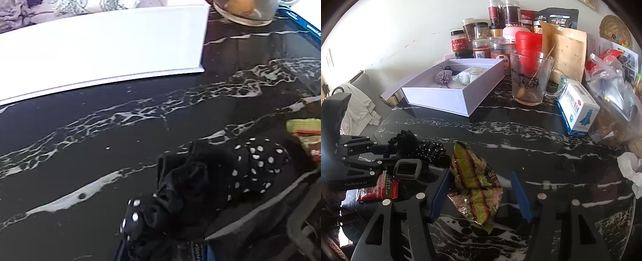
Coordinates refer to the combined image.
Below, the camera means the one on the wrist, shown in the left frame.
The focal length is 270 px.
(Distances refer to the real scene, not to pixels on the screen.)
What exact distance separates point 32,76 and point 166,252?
0.16 meters

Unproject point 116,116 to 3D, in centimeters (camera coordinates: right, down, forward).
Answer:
(-3.0, -1.0, 18.5)

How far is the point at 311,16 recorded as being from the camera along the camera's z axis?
291mm

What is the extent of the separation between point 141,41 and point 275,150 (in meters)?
0.12

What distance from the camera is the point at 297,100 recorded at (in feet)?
0.69

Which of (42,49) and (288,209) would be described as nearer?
(288,209)

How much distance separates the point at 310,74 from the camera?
0.24m

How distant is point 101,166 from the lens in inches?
6.27

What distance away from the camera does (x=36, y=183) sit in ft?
0.49

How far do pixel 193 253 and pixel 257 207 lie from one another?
0.226ft

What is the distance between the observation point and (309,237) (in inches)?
3.61

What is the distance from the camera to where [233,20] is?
288 mm

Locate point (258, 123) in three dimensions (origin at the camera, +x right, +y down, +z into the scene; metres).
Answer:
(0.070, -0.006, 0.188)

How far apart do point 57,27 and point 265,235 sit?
0.18 m

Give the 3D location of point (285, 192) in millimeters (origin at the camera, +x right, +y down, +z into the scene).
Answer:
(77, 36, 153)

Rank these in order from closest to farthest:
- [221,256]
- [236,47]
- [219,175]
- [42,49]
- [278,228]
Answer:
1. [221,256]
2. [219,175]
3. [278,228]
4. [42,49]
5. [236,47]

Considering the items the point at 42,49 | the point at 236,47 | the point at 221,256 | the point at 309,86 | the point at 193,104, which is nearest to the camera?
the point at 221,256

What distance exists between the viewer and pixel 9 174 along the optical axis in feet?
0.50

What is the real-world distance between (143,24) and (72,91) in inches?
2.88

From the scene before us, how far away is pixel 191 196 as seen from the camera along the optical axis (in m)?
0.10

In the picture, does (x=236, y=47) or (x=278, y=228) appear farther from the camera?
(x=236, y=47)

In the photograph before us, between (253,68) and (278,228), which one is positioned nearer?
(278,228)

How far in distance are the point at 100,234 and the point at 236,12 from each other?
0.858 ft
